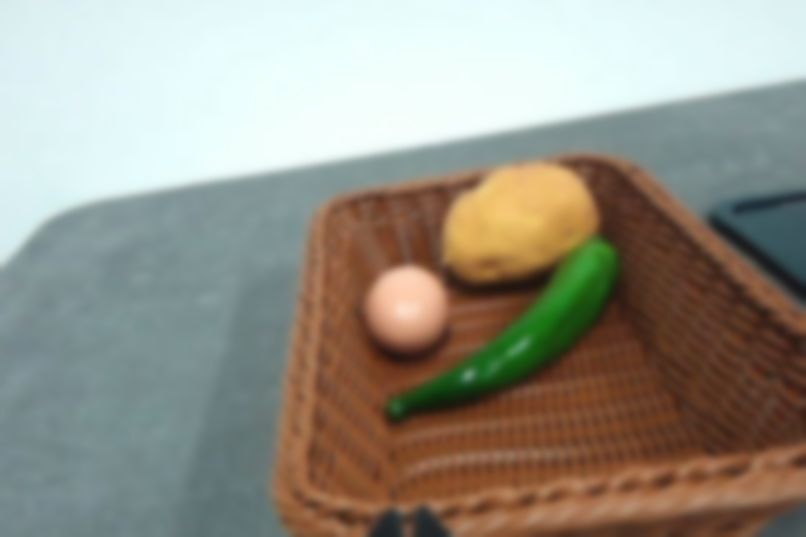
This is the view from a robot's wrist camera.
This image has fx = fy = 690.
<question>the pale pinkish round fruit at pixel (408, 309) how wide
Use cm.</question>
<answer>Approximately 4.2 cm</answer>
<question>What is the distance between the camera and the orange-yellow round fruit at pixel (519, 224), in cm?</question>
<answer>Approximately 37.0 cm</answer>
